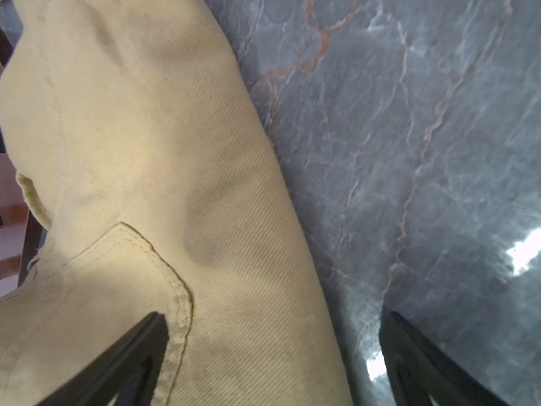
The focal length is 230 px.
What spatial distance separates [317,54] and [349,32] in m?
0.013

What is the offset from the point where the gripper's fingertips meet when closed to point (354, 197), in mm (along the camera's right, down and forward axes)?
(31, -52, 0)

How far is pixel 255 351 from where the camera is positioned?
0.095m

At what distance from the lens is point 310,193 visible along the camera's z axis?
4.10 inches

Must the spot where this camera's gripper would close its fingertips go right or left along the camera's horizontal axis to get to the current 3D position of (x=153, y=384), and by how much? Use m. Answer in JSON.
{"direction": "left", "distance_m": 0.049}

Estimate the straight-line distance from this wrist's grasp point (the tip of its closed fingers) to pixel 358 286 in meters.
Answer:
0.039

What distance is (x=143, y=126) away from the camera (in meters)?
0.111

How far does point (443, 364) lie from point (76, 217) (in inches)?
8.42

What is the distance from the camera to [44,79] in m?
0.143

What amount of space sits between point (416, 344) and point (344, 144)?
0.071 metres

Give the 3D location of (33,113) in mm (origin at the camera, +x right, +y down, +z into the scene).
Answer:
(-172, -61, 161)

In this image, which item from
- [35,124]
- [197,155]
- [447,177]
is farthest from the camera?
[35,124]

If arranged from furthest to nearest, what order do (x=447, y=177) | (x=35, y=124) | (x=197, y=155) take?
(x=35, y=124) → (x=197, y=155) → (x=447, y=177)

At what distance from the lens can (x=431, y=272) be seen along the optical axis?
0.087 m

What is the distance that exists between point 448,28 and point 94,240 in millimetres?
214

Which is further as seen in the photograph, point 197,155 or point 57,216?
point 57,216

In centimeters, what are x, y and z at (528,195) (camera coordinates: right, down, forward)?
(8.0, -0.2, 7.1)

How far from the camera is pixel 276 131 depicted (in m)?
0.107

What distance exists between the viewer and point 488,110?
7.2 centimetres

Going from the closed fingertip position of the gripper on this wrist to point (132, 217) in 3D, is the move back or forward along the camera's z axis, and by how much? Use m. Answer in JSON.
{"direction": "forward", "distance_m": 0.040}

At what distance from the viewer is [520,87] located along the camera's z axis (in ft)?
0.223

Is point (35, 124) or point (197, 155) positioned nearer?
point (197, 155)

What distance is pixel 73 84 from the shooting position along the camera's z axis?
13.0 centimetres

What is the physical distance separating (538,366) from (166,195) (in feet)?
0.512

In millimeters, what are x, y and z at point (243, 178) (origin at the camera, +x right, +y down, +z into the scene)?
(-12, -10, 100)

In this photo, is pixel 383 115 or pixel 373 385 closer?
pixel 383 115
